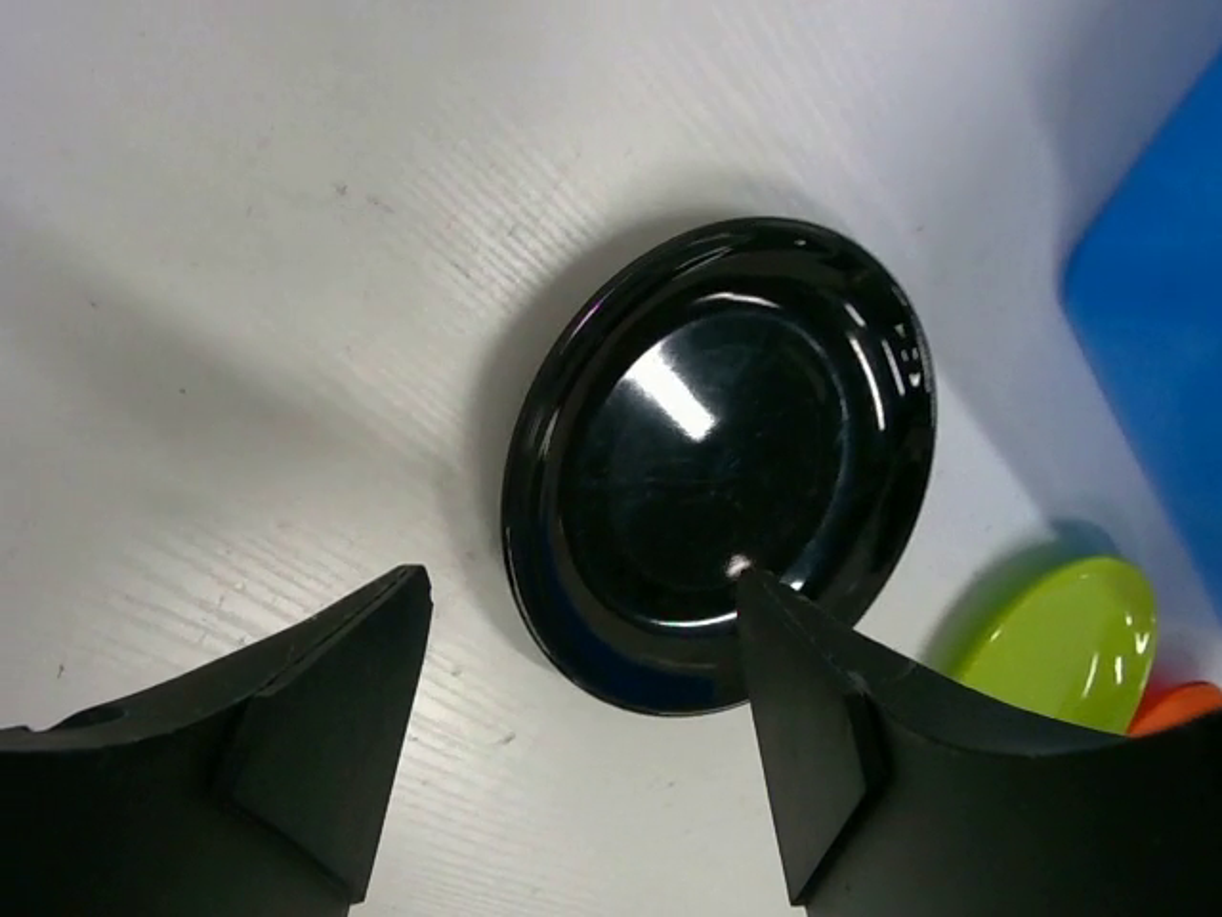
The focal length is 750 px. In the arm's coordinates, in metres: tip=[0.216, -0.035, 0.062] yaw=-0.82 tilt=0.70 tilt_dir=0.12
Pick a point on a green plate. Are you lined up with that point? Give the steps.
Green plate: at (1066, 654)
Spot straight below the gripper: (511, 480)
Offset right in the picture ≈ 0.277 m
Offset up in the picture ≈ -0.143 m
Picture right, in the arm's axes = (cos(yaw), sin(yaw)) = (cos(-0.82), sin(-0.82)) = (0.682, -0.731)
Picture up, in the arm's axes = (-sin(yaw), cos(yaw)) = (0.731, 0.682)
Move = offset right × picture right + offset up × picture up = 0.277 × (0.682, -0.731) + (-0.143) × (0.731, 0.682) = (0.084, -0.300) m
New position = tip + move = (0.216, -0.035) + (0.084, -0.300) = (0.300, -0.335) m
Length of the move = √(0.084² + (-0.300)²) = 0.312 m
Lined up (within 0.02 m)? 0.312 ≥ 0.02, so no
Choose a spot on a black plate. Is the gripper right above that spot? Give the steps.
Black plate: at (728, 419)
Spot straight below the gripper: (511, 480)
Offset right in the picture ≈ 0.073 m
Offset up in the picture ≈ 0.003 m
Picture right, in the arm's axes = (cos(yaw), sin(yaw)) = (cos(-0.82), sin(-0.82)) = (0.682, -0.731)
Picture up, in the arm's axes = (-sin(yaw), cos(yaw)) = (0.731, 0.682)
Move = offset right × picture right + offset up × picture up = 0.073 × (0.682, -0.731) + 0.003 × (0.731, 0.682) = (0.052, -0.051) m
New position = tip + move = (0.216, -0.035) + (0.052, -0.051) = (0.268, -0.086) m
Length of the move = √(0.052² + (-0.051)²) = 0.073 m
Lined up (within 0.02 m)? 0.073 ≥ 0.02, so no
